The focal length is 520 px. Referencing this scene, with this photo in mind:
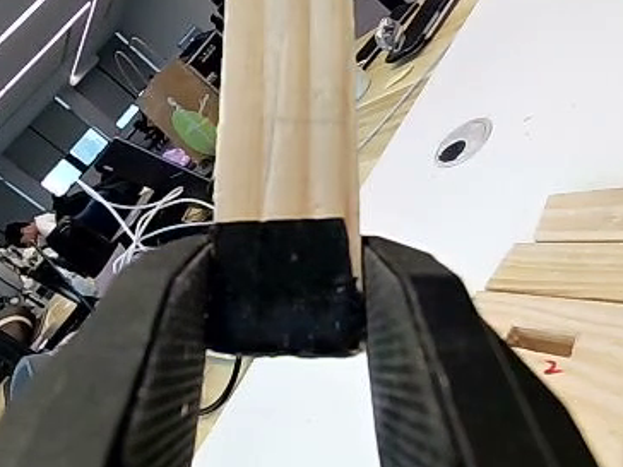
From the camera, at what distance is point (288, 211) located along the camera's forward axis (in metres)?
0.103

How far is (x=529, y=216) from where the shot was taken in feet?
1.168

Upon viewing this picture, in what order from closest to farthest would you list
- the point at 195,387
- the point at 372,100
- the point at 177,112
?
the point at 195,387
the point at 372,100
the point at 177,112

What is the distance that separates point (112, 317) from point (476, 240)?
342mm

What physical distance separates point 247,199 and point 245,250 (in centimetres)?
1.1

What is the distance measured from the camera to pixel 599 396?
0.219 m

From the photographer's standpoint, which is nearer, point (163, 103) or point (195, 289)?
point (195, 289)

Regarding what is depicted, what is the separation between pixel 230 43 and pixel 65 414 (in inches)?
3.35

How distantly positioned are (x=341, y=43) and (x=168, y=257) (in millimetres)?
60

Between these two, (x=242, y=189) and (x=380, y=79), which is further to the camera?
(x=380, y=79)

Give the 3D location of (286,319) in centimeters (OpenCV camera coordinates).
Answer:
(-0.5, 1.6, 9.8)

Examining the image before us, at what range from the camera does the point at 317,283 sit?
0.099 meters

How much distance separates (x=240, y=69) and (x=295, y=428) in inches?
12.99

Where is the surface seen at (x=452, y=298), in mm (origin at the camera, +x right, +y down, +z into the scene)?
(20, 9, 75)

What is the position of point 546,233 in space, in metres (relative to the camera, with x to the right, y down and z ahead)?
(0.135, 0.000, 0.306)

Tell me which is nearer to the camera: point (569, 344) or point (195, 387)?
point (195, 387)

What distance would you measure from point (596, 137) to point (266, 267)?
33.4 cm

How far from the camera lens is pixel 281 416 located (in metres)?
0.410

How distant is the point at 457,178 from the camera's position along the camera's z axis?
453 mm

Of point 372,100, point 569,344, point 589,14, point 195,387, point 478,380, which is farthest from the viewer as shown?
point 372,100

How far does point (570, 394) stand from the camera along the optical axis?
0.228m

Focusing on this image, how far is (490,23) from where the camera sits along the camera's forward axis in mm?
617

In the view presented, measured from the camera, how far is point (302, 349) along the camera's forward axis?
97 millimetres
